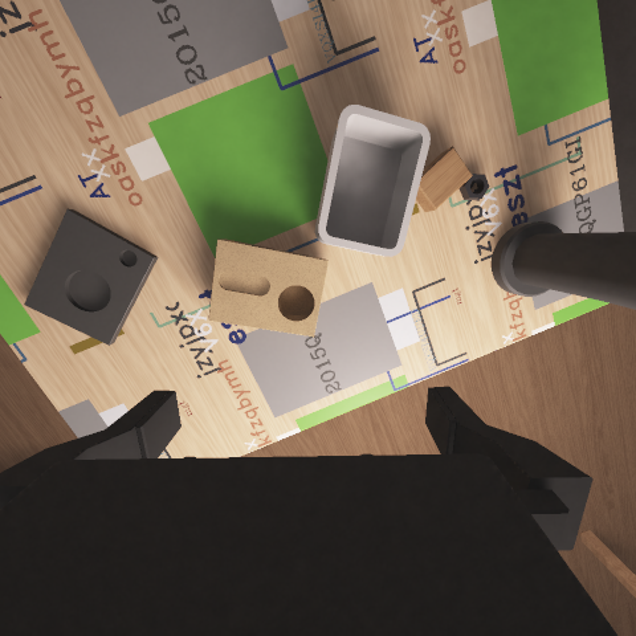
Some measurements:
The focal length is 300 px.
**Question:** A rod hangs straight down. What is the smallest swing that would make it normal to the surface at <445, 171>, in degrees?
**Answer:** 0

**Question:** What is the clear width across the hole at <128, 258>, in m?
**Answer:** 0.018

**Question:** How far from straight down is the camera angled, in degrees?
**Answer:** 14

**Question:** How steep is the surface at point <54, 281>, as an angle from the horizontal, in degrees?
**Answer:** 0

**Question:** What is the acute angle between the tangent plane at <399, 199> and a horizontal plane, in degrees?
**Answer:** 90

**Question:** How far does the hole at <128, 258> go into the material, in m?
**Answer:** 0.006

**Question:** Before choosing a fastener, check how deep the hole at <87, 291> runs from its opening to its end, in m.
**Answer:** 0.007

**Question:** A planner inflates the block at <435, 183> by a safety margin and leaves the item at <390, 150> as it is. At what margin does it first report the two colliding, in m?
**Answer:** 0.006

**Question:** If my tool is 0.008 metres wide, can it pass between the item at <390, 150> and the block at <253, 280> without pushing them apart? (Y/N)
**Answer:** Y

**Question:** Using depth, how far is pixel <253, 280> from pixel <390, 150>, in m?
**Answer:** 0.207

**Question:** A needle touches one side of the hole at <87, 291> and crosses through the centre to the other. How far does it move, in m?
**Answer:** 0.046

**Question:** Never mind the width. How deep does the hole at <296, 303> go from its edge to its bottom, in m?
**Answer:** 0.026

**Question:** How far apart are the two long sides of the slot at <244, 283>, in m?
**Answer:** 0.021

